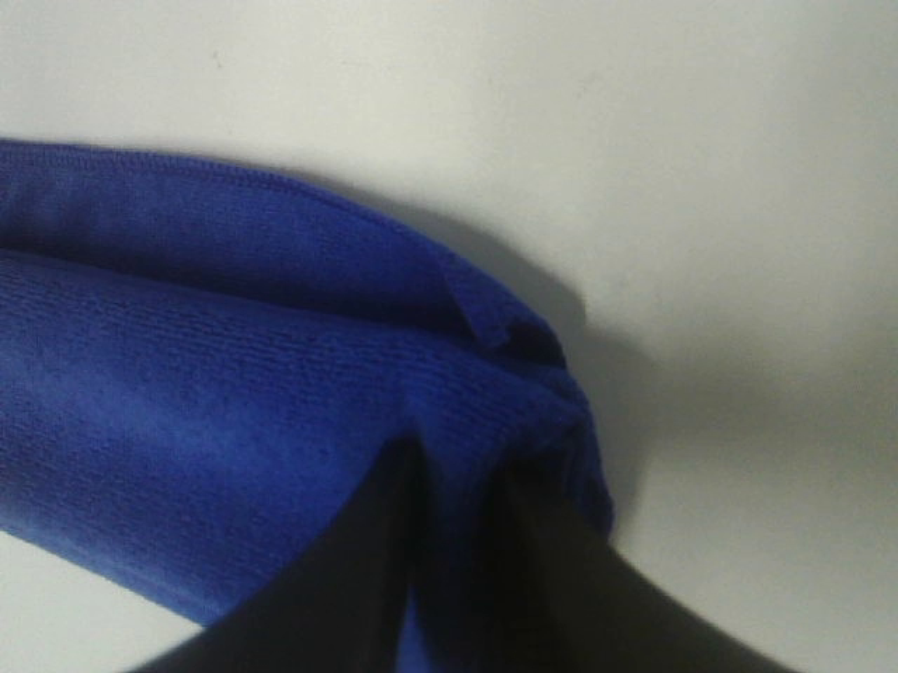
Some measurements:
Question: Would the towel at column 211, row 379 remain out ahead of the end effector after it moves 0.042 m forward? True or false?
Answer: false

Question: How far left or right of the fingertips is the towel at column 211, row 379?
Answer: 0.046 m left

